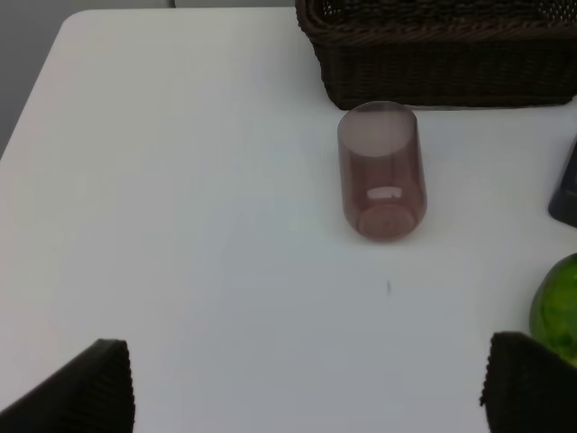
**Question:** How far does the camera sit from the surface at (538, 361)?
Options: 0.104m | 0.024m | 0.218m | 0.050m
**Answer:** 0.104m

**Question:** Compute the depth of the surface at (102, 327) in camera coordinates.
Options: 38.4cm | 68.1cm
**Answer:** 38.4cm

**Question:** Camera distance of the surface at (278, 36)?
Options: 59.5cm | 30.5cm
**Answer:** 59.5cm

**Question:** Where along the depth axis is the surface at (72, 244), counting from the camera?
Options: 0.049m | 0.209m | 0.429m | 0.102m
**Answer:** 0.429m

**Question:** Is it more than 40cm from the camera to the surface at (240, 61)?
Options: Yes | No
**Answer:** Yes

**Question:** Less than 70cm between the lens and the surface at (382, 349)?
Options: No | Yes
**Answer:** Yes

